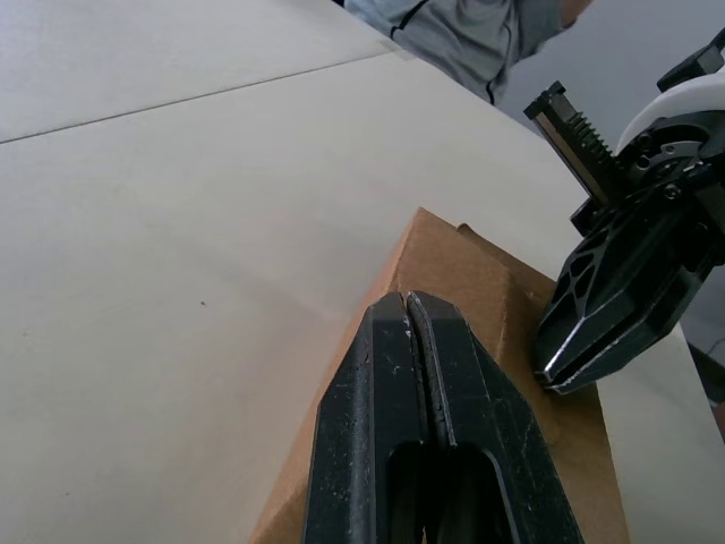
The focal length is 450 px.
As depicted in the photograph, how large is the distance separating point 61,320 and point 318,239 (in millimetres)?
113

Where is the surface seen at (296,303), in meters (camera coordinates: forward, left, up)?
(0.184, 0.027, -0.014)

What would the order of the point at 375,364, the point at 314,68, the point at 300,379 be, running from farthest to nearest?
the point at 314,68, the point at 300,379, the point at 375,364

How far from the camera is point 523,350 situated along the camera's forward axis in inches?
4.64

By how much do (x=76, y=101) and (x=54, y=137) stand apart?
3.2 centimetres

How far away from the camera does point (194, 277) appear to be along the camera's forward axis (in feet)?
0.559

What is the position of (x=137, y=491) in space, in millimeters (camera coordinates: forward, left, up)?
(113, 58, -57)

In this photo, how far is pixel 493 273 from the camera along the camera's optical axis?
0.139 meters

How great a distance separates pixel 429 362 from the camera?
0.068m

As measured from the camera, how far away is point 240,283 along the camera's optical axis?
0.179 metres

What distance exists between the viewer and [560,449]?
0.103 metres

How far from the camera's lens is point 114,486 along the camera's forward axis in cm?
11.2

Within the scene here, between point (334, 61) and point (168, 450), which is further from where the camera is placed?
point (334, 61)

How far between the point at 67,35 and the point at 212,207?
0.144 meters

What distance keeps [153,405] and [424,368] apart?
9.8 centimetres

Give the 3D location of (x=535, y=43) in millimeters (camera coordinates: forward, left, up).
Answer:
(954, -372, 487)

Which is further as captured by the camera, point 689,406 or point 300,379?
point 689,406

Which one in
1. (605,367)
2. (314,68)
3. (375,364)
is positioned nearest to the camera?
(375,364)

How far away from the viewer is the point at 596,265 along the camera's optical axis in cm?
11.9

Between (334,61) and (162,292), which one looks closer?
(162,292)

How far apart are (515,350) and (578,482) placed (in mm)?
33

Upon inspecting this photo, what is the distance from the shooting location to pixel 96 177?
18.2 cm
